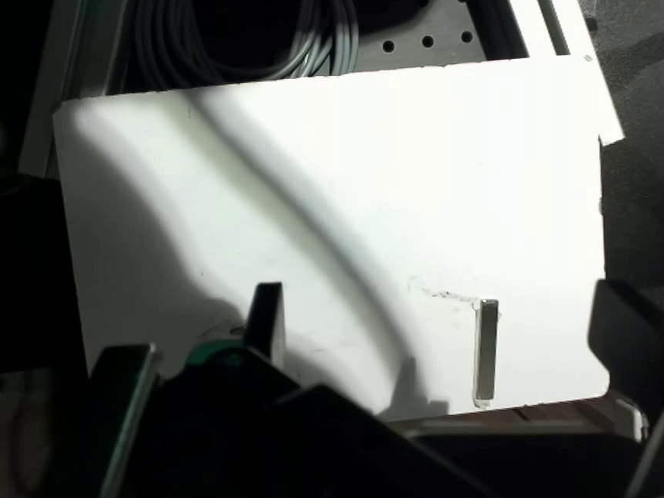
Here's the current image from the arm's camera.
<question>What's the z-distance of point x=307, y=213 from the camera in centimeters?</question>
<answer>32.7</answer>
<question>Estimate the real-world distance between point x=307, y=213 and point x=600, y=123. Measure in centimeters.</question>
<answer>18.6</answer>
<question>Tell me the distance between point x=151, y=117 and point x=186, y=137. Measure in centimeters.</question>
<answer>2.2</answer>
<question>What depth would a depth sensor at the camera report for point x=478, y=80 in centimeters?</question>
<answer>33.0</answer>
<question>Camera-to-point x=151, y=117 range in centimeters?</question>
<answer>31.6</answer>
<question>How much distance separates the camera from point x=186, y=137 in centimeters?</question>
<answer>31.9</answer>
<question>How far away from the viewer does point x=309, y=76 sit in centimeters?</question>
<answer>35.3</answer>
